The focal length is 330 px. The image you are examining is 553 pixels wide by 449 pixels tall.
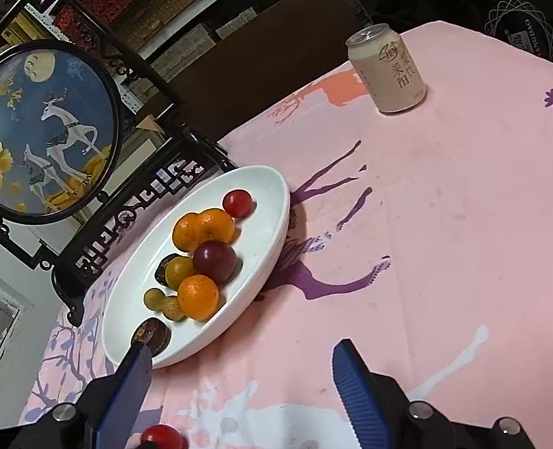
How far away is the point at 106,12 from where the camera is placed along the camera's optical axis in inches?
33.00

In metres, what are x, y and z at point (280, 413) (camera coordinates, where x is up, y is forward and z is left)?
(-0.115, 0.179, -0.004)

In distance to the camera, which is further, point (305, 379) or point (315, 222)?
point (315, 222)

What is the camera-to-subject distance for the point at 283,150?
425mm

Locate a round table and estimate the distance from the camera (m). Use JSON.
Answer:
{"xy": [489, 233], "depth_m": 0.175}

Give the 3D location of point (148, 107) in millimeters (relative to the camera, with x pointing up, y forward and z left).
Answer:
(469, 1160, 483)

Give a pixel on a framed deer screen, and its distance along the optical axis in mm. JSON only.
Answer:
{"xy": [34, 131], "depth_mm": 401}

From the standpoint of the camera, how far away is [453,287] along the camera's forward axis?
0.555 feet

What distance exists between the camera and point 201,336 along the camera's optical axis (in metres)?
0.218

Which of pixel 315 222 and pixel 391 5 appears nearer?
pixel 315 222

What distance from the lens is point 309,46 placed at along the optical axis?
0.981 m

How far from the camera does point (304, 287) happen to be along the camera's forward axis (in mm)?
244

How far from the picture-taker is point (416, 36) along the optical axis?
450 millimetres

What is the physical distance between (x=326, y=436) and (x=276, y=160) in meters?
0.332

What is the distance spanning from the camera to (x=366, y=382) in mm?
89

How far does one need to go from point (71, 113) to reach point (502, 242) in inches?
21.46

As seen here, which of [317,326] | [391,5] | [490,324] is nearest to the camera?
[490,324]

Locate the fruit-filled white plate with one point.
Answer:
[270, 233]

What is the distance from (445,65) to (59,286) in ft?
2.250

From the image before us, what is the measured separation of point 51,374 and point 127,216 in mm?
313
